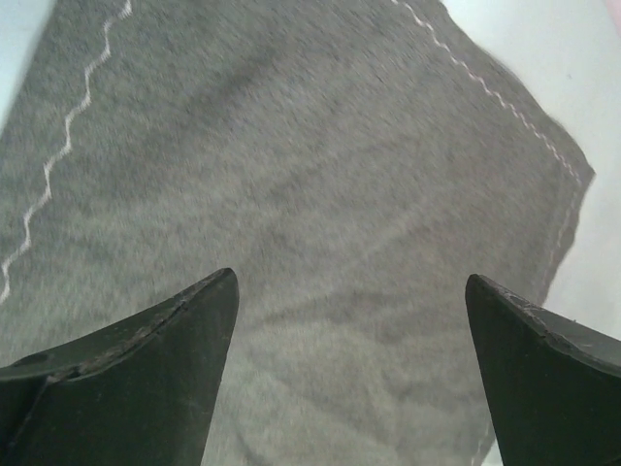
(1) Please report the distance between the lens and pixel <318, 18>. Give it in cm. Answer in a sentence.
Solution: Seen from the camera, pixel <318, 18> lies at a depth of 24.7 cm.
(2) Please report the distance between the lens and pixel <458, 268>. Give it in cm. Answer in a sentence.
Solution: Seen from the camera, pixel <458, 268> lies at a depth of 36.0 cm.
(3) Please report the distance between the lens and pixel <171, 247>. Give it in cm. Answer in a sentence.
Solution: Seen from the camera, pixel <171, 247> lies at a depth of 23.5 cm.
(4) Please report the distance between the lens and pixel <325, 202>. Give it in cm. Answer in a sentence.
Solution: Seen from the camera, pixel <325, 202> lies at a depth of 27.7 cm.
(5) Please report the distance between the lens and pixel <135, 433>. Give it in cm. Answer in a sentence.
Solution: Seen from the camera, pixel <135, 433> lies at a depth of 8.7 cm.
(6) Please report the distance between the lens and pixel <540, 387>. Give it in cm. Answer in a sentence.
Solution: Seen from the camera, pixel <540, 387> lies at a depth of 8.5 cm.
